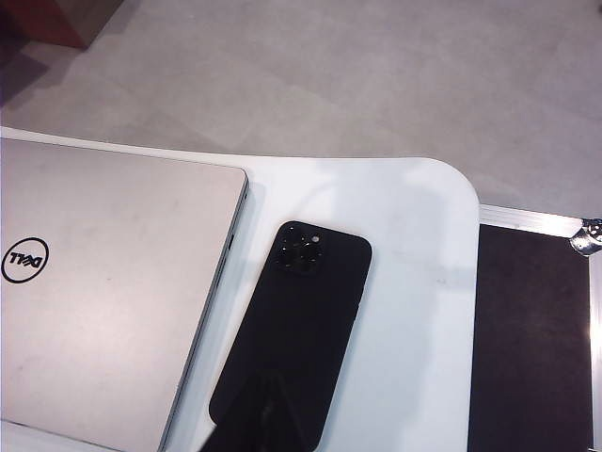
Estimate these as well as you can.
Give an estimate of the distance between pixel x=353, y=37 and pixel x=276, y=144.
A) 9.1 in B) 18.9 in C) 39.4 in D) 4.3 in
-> B)
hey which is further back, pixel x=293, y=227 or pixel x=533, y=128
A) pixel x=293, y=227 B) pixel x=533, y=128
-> B)
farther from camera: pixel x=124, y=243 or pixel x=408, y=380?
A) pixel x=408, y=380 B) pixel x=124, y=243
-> B)
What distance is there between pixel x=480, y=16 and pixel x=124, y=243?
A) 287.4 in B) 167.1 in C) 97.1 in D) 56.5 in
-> D)
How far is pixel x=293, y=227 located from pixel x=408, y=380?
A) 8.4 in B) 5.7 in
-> B)
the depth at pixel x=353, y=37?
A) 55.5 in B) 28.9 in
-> A)
